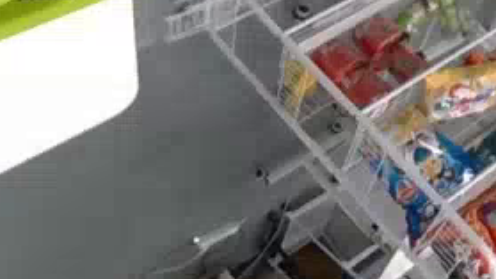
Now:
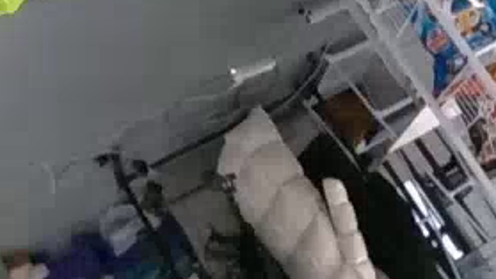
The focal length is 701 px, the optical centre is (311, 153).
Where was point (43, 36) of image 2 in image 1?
[6, 228]
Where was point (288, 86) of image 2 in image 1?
[253, 247]
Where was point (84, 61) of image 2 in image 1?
[47, 248]
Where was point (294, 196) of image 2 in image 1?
out of view
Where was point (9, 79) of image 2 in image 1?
out of view
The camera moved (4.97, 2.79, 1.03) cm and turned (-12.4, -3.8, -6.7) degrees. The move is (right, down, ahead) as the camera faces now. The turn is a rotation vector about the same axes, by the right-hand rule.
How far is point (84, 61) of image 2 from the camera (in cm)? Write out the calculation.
Same point in image 1: (47, 248)
Lens distortion: small
Corrected for the turn = (47, 248) rotated by (12.4, 3.8, 6.7) degrees = (99, 67)
Shift in x = 99 - 84 = 15 px
Pixels from centre = 99 - 311 = -212 px
Depth = (focal length * move right - pixels from centre * move ahead) / shift = (701 * 4.97 - (-212) * 1.03) / 15 = (3483.97 - (-218.36)) / 15 = 3702.33 / 15 = 246.8 cm
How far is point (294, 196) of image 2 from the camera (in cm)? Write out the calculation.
Same point in image 1: out of view, so can't triangulate
Depth by eye ~ 329.6 cm
